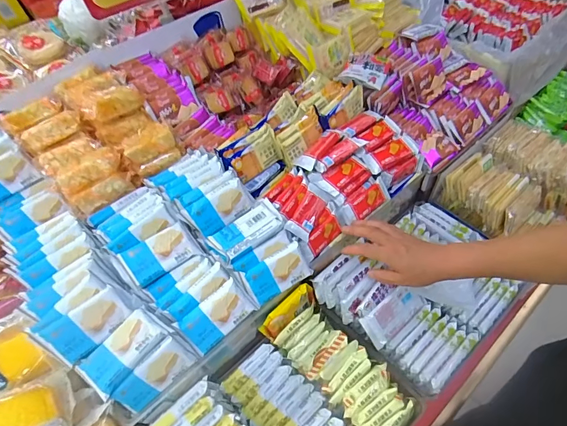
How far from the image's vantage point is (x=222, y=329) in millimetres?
494

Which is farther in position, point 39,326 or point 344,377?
point 344,377

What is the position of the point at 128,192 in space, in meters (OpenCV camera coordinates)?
(-0.234, -0.029, 0.601)

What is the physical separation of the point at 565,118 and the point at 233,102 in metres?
0.750

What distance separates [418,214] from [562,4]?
0.731 meters

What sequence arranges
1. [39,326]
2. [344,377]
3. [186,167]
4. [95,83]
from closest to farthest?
[39,326] < [344,377] < [186,167] < [95,83]

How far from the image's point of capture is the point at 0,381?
0.470m

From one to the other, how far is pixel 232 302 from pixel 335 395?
197 millimetres

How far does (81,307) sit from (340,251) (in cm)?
35.0

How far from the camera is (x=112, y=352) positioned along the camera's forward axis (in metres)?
0.448

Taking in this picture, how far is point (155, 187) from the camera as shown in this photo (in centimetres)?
57.4

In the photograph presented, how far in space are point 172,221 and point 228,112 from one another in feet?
0.933

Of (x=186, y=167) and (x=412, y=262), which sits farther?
(x=186, y=167)

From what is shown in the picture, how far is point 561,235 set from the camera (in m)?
0.399

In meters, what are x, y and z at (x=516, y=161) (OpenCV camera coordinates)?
(0.454, -0.100, 0.686)

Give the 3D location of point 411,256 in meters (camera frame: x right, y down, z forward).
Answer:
(0.181, 0.062, 0.505)

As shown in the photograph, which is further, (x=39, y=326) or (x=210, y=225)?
(x=210, y=225)

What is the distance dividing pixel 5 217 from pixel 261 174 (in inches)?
14.73

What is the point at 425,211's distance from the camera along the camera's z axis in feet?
2.268

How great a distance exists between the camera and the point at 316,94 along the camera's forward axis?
2.271ft

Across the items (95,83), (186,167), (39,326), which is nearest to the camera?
(39,326)

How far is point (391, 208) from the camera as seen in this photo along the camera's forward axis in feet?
2.322

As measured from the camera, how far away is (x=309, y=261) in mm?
557
